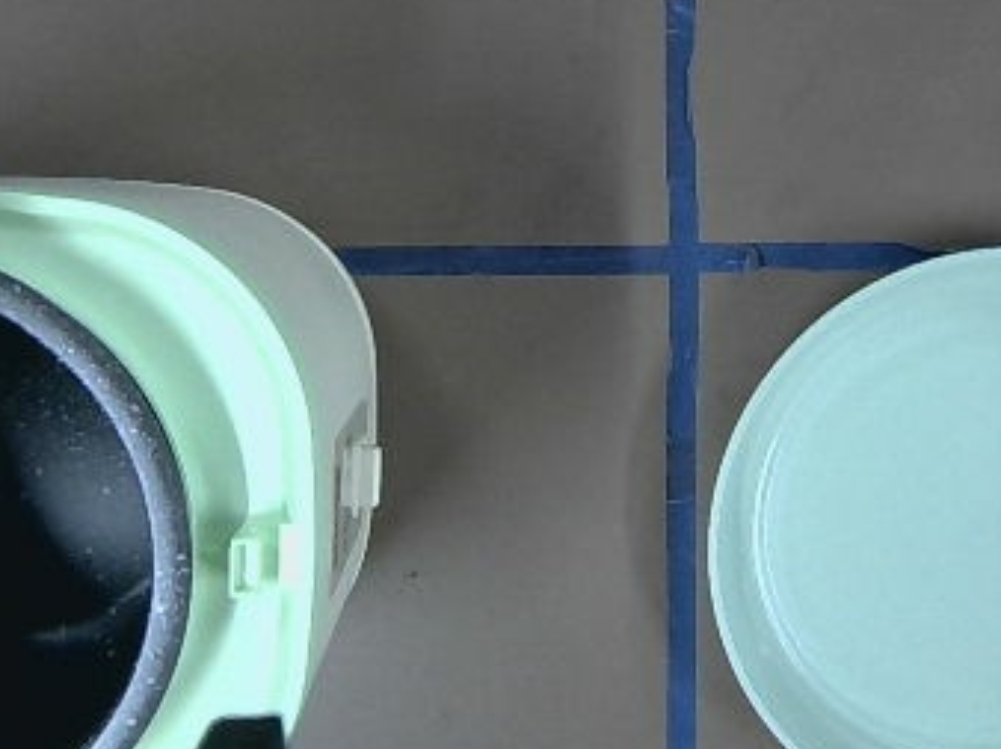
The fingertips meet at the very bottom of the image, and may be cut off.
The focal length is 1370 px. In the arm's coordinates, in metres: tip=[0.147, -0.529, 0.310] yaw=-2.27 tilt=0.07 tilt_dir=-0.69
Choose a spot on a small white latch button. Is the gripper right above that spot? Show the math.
Small white latch button: pixel (356, 478)
Going straight down, the gripper lands at: (635, 389)
Offset right in the picture ≈ -0.078 m
Offset up in the picture ≈ -0.010 m
Picture right, in the arm's axes = (cos(yaw), sin(yaw)) = (cos(-2.27), sin(-2.27)) = (-0.644, -0.765)
Picture up, in the arm's axes = (-sin(yaw), cos(yaw)) = (0.765, -0.644)
Move = offset right × picture right + offset up × picture up = -0.078 × (-0.644, -0.765) + (-0.010) × (0.765, -0.644) = (0.043, 0.066) m
New position = tip + move = (0.147, -0.529) + (0.043, 0.066) = (0.190, -0.463) m
Distance to move = √(0.043² + 0.066²) = 0.079 m
Lined up (within 0.02 m)? 0.079 ≥ 0.02, so no
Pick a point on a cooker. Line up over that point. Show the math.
Cooker: pixel (279, 330)
Going straight down, the gripper lands at: (635, 389)
Offset right in the picture ≈ -0.085 m
Offset up in the picture ≈ 0.037 m
Picture right, in the arm's axes = (cos(yaw), sin(yaw)) = (cos(-2.27), sin(-2.27)) = (-0.644, -0.765)
Picture up, in the arm's axes = (-sin(yaw), cos(yaw)) = (0.765, -0.644)
Move = offset right × picture right + offset up × picture up = -0.085 × (-0.644, -0.765) + 0.037 × (0.765, -0.644) = (0.083, 0.041) m
New position = tip + move = (0.147, -0.529) + (0.083, 0.041) = (0.230, -0.488) m
Distance to move = √(0.083² + 0.041²) = 0.093 m
Lined up to begin with (within 0.02 m)? 0.093 ≥ 0.02, so no
